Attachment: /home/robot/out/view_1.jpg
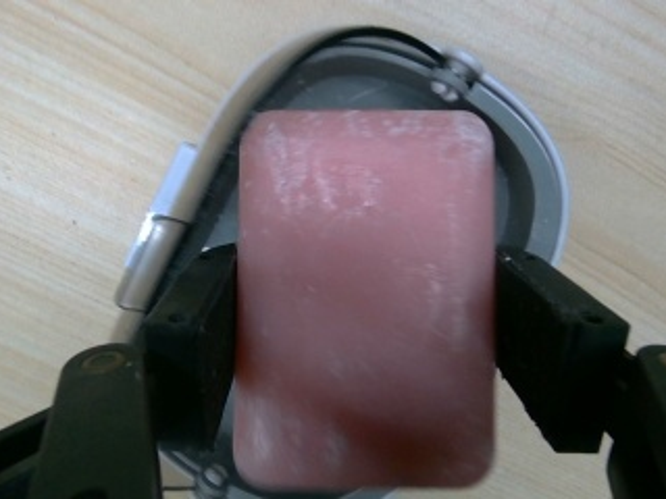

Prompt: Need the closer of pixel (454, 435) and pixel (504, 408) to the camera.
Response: pixel (454, 435)

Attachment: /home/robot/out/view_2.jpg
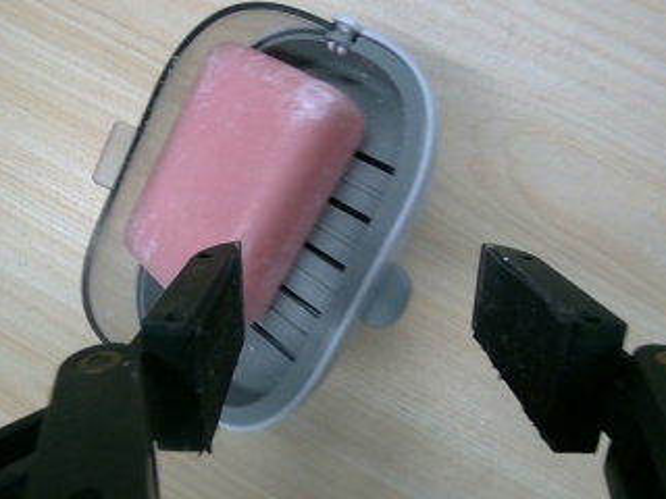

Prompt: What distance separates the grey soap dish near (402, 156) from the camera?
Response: 149 mm

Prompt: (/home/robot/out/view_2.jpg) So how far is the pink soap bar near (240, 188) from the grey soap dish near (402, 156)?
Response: 54 mm

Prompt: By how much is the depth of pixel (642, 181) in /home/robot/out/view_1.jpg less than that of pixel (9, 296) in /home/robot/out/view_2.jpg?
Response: 49 mm

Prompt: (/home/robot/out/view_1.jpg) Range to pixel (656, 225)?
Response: 157 mm

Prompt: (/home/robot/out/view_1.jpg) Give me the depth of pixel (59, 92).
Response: 142 mm

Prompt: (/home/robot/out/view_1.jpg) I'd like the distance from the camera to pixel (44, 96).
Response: 143 mm

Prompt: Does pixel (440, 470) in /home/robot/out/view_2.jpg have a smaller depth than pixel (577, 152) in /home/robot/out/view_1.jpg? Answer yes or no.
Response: no

